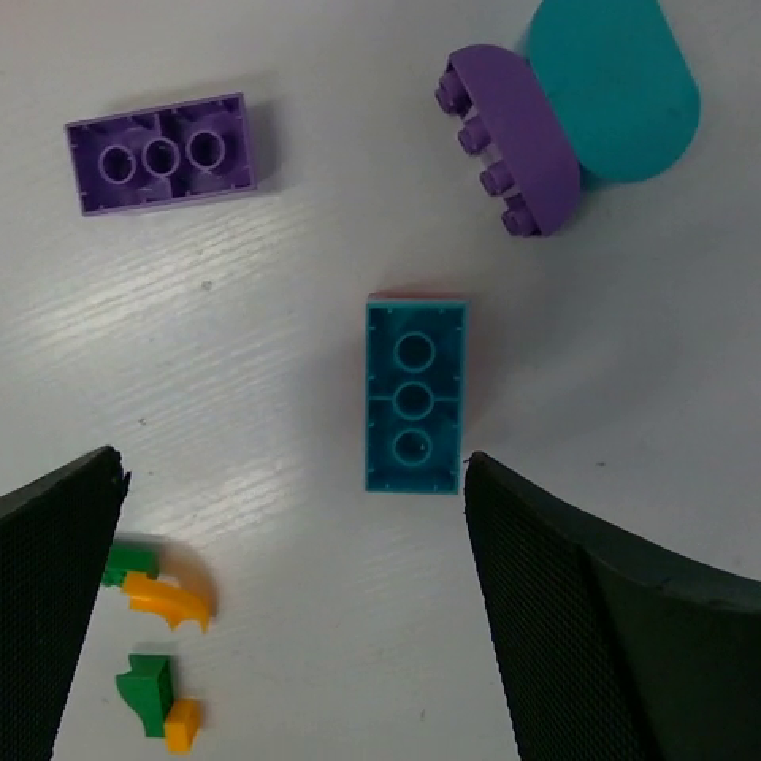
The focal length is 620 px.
(1) If a cover slid in from the right edge of the image, would the teal-blue lego at pixel (414, 336) be hidden before or after the purple lego at pixel (184, 151)?
Solution: Before
(2) If every pixel's y is replaced by the image height minus y, which side of the teal-blue lego at pixel (414, 336) does the purple lego at pixel (184, 151) land on, left or right?
Solution: Left
